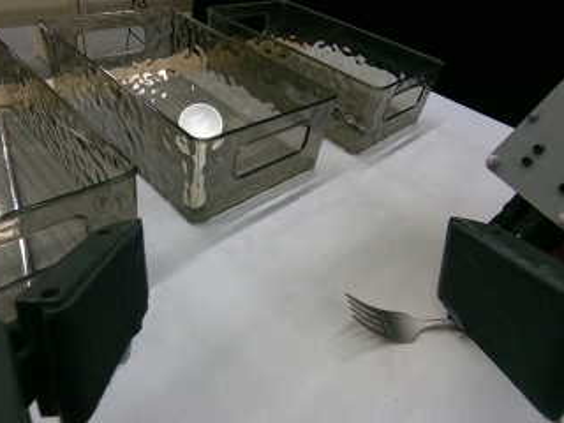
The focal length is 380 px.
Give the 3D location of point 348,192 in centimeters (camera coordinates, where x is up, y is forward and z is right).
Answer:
(1.7, 36.2, 6.2)

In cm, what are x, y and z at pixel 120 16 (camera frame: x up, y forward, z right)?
(21.4, 41.0, -17.7)

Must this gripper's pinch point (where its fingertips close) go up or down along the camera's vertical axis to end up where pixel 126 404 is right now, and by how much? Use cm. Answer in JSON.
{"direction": "down", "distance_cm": 9.1}

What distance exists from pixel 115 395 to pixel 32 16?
1.417m

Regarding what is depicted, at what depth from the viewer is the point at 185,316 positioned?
0.766 feet

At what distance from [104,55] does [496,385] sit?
0.469 metres

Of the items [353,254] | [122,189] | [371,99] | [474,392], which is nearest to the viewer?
[122,189]

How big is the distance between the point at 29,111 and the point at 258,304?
0.264m

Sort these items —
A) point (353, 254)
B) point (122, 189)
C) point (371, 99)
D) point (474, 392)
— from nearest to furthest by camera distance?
point (122, 189), point (474, 392), point (353, 254), point (371, 99)

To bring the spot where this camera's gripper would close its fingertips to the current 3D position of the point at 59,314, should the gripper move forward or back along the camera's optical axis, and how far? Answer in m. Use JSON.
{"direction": "back", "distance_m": 0.051}

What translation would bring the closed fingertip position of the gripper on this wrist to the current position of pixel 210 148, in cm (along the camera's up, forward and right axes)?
(4.9, 13.7, -5.2)

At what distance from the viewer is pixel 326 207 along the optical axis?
0.339 metres

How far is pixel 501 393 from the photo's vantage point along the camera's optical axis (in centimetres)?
23.5

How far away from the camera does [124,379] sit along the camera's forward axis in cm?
19.8

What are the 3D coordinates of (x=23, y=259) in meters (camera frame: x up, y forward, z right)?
(-0.031, 0.236, -0.165)

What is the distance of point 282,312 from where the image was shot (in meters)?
0.249

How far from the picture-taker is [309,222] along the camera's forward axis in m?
0.319

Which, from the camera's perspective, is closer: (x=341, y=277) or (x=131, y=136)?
(x=341, y=277)

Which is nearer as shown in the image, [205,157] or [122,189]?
[122,189]

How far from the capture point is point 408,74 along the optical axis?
1.612ft

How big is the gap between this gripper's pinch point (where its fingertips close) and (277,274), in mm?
163

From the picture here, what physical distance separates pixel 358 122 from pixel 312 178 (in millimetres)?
82

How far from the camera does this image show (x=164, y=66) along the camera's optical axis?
1.558 ft

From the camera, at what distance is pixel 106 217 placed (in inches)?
8.38

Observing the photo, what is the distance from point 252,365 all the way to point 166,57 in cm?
40.0

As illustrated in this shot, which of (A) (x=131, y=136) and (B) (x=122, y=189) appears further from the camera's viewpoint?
(A) (x=131, y=136)

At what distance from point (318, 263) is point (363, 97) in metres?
0.184
